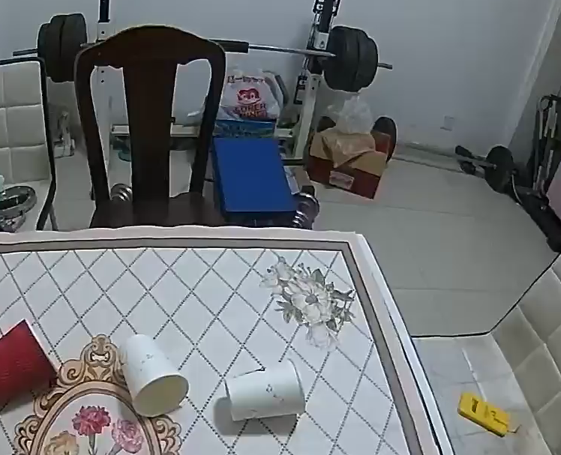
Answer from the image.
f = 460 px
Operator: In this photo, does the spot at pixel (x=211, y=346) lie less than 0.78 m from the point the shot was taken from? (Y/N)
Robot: Y
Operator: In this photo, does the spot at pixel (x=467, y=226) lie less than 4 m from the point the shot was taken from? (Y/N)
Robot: Y
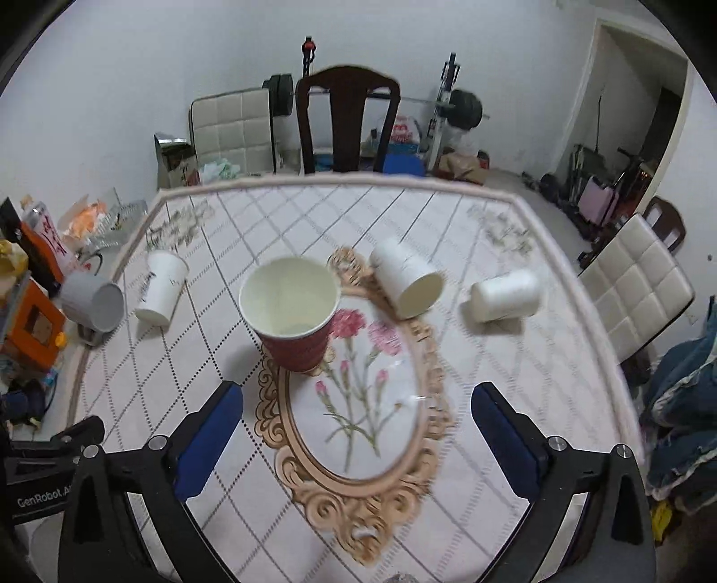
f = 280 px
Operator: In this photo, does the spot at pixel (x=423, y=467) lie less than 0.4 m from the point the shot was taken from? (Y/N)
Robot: Y
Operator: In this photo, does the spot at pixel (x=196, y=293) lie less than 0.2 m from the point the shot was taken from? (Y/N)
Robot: N
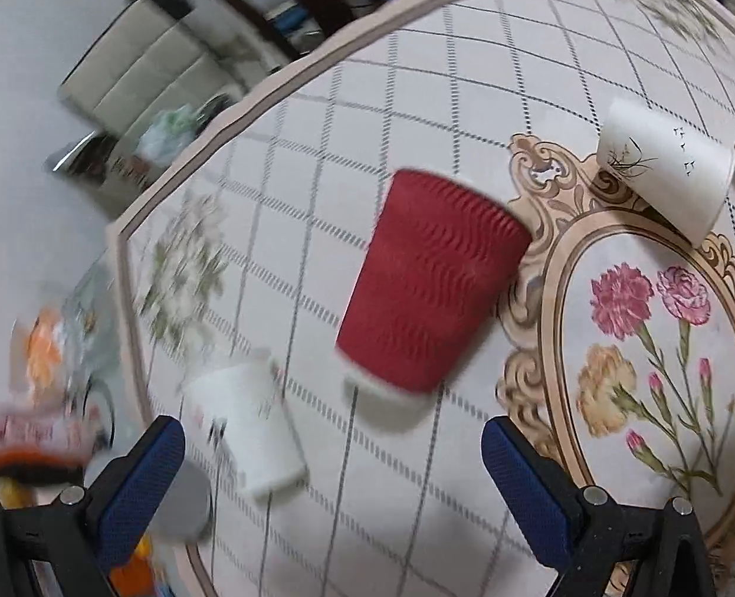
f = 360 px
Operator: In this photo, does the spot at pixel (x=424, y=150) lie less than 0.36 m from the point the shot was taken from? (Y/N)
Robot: Y
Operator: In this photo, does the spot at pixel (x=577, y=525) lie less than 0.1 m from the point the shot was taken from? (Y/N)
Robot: Y
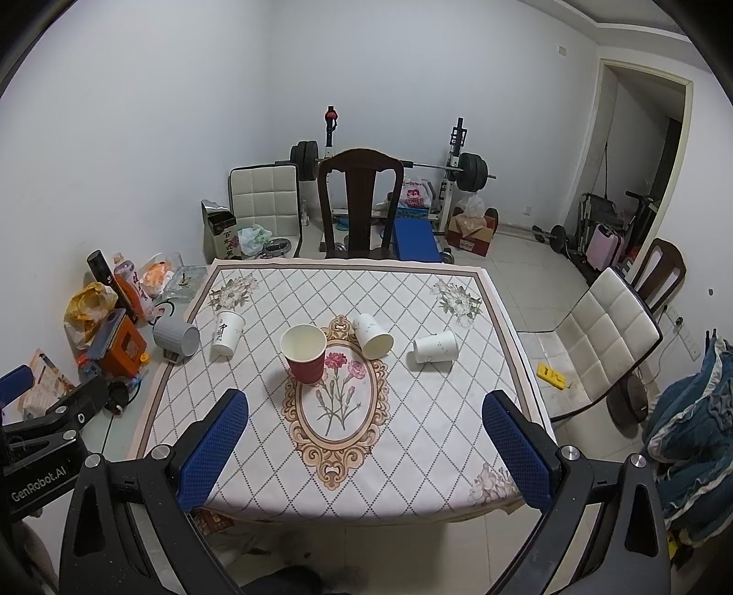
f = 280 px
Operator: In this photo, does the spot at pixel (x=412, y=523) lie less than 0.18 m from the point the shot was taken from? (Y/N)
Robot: N
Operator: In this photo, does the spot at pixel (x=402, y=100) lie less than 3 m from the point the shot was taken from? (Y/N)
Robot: Y
